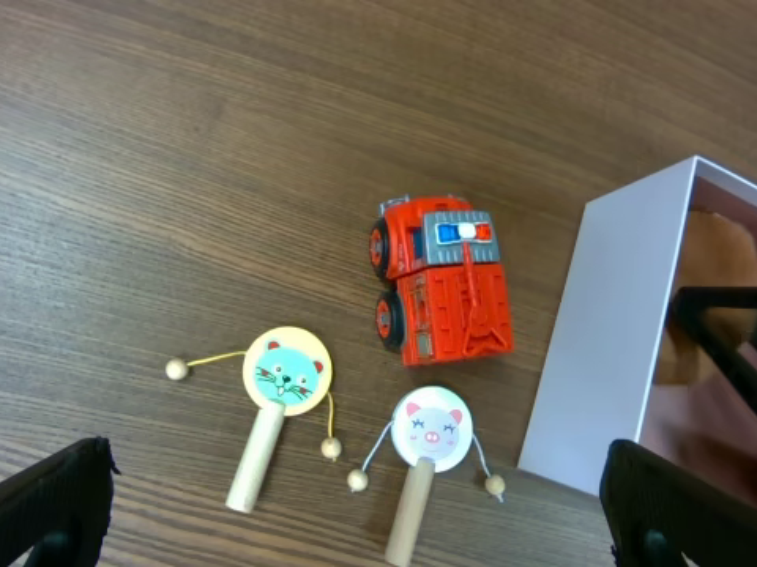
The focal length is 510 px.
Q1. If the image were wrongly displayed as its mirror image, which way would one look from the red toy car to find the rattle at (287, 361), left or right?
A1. Right

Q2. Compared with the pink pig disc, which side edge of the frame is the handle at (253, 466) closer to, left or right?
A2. Left

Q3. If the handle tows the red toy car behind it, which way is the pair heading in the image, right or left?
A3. Left

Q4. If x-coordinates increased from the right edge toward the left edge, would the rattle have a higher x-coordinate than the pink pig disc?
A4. Yes

